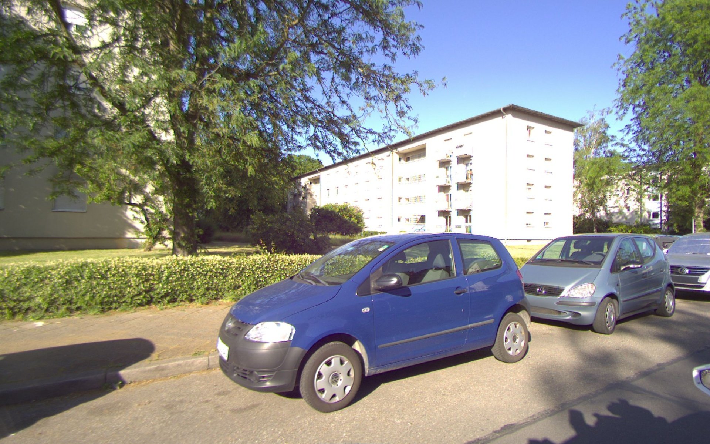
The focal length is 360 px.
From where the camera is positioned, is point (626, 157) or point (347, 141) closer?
point (347, 141)

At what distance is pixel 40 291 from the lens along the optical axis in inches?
230

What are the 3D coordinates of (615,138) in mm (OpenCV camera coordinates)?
(26298, -8415, 37149)

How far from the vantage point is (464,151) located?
38.2 meters

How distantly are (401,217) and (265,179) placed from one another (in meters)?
38.2

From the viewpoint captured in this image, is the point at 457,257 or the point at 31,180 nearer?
the point at 457,257

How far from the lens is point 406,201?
50572mm

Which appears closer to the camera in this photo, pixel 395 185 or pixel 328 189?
pixel 395 185

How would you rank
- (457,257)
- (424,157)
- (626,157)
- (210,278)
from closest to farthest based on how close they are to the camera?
1. (457,257)
2. (210,278)
3. (626,157)
4. (424,157)

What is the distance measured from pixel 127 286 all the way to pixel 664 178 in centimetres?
4039

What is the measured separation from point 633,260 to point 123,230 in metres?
20.9

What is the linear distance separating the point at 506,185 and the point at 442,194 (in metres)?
8.85

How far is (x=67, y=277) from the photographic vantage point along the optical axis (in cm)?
599

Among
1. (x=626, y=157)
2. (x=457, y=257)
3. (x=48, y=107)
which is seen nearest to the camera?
(x=457, y=257)

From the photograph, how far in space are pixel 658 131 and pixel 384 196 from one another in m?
30.9

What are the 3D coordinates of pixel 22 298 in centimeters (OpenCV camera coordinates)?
(-547, 115, 593)

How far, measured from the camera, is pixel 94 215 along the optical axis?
18089 mm

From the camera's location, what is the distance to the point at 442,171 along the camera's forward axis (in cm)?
4251

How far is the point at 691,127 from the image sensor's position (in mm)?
27089

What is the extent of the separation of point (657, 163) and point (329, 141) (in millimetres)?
35162

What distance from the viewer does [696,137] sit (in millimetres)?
27422

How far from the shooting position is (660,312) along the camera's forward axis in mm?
6990

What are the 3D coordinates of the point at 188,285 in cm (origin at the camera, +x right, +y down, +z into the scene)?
(-325, 113, 699)
